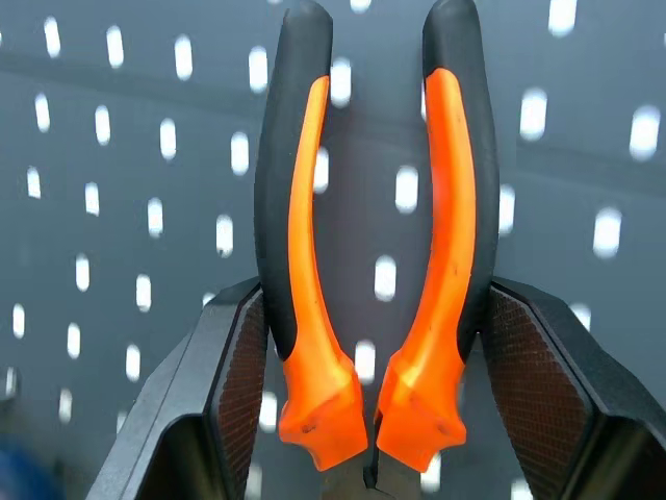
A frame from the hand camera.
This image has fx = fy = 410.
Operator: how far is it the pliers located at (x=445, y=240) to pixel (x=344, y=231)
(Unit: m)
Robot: About 0.031 meters, straight-line.
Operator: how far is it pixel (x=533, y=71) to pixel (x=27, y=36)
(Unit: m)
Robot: About 0.148 meters, straight-line.
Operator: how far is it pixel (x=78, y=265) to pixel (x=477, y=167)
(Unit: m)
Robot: About 0.116 meters, straight-line.
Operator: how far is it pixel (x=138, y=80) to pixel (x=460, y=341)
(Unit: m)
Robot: About 0.112 meters, straight-line.
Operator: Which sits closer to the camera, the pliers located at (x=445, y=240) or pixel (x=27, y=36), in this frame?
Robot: The pliers located at (x=445, y=240), by the look of it.
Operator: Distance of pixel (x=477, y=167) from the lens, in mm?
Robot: Maybe 83 millimeters.
